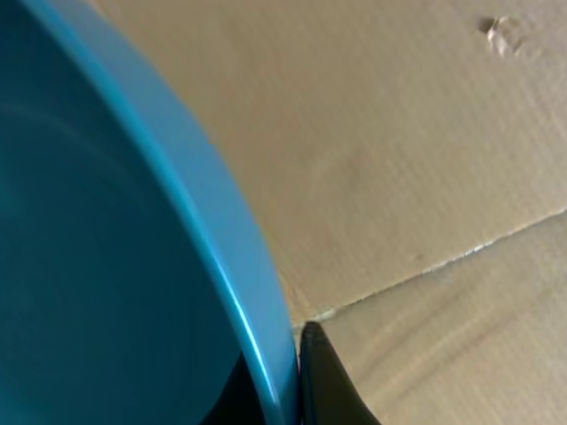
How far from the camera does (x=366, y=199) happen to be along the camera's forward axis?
26.8 centimetres

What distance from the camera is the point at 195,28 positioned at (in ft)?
0.85

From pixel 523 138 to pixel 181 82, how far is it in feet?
0.70

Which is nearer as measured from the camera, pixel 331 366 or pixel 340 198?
pixel 331 366

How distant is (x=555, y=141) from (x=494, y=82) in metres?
0.05

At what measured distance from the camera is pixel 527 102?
0.22 m

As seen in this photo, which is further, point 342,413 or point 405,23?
point 405,23

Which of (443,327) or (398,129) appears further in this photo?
(443,327)

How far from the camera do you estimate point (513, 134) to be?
23.0 centimetres

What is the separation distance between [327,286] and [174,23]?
0.21m

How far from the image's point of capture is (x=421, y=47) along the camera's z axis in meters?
0.23

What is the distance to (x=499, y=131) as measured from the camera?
23.1 centimetres

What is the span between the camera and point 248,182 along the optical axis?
28.8 cm

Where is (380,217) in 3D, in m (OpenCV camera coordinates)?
(0.064, 0.003, 0.269)

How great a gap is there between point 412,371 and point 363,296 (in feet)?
0.23

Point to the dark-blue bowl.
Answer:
[37,235]

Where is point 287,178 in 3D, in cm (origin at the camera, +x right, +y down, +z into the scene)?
(0.3, -2.3, 27.8)

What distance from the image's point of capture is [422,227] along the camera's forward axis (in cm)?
26.4
